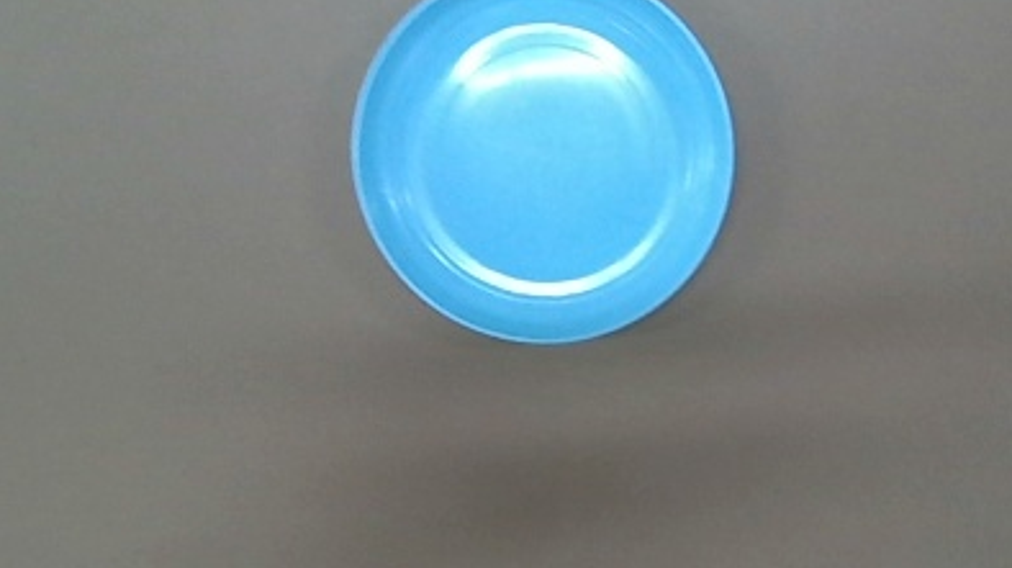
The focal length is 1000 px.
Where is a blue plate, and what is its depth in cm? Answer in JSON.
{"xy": [545, 155], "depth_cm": 53.3}
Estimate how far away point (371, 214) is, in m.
0.520
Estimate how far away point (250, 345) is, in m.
0.560
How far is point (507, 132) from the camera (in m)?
0.531
